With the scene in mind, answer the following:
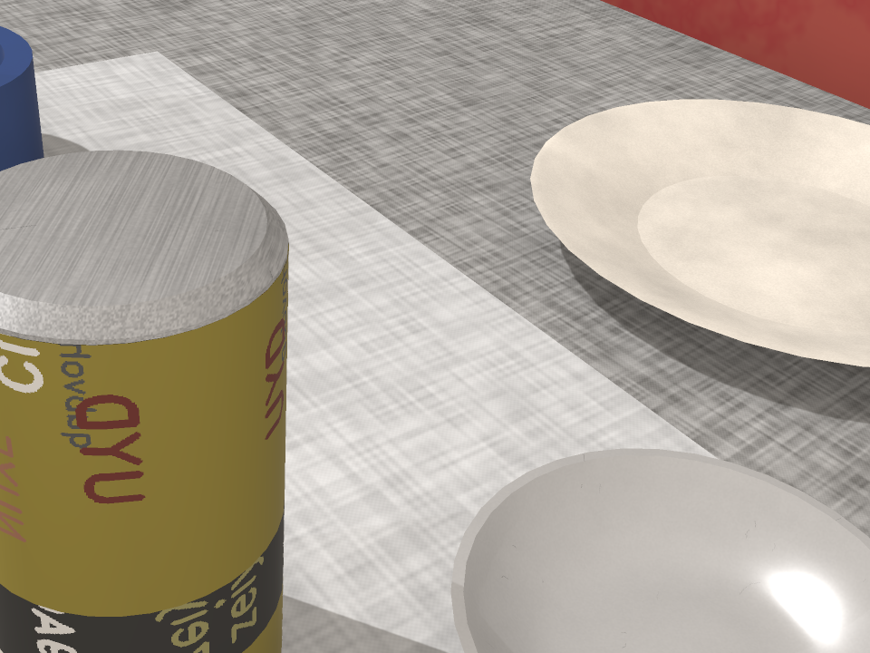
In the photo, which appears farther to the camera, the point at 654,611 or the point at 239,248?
the point at 654,611

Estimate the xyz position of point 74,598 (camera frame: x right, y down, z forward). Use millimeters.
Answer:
(-69, 52, 223)

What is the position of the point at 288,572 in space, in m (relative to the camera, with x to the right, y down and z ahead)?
(-0.039, 0.066, 0.309)

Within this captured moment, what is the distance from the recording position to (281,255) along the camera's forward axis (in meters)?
0.21

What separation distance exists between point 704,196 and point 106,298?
364mm

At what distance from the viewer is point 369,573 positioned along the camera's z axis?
31.2cm

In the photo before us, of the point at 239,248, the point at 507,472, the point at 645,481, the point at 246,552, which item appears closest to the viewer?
the point at 239,248

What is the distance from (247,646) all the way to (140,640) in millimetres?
29

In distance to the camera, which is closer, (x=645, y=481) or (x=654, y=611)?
(x=654, y=611)

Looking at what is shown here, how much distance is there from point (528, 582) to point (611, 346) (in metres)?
0.13

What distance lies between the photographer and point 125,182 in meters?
0.23

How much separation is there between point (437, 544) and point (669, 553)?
6.4 cm

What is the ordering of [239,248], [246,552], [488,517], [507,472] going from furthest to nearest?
[507,472], [488,517], [246,552], [239,248]

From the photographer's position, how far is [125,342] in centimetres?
19.1

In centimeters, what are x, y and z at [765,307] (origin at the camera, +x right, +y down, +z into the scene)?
(12.4, -0.7, 43.5)

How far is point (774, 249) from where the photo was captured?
473mm

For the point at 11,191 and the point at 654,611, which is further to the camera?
the point at 654,611

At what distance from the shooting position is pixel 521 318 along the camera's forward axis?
42.2cm

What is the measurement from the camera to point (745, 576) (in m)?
0.31

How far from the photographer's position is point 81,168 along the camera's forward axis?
229mm

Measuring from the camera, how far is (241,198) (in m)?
0.23

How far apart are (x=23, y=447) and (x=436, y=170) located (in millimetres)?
334

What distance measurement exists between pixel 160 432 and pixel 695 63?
521mm
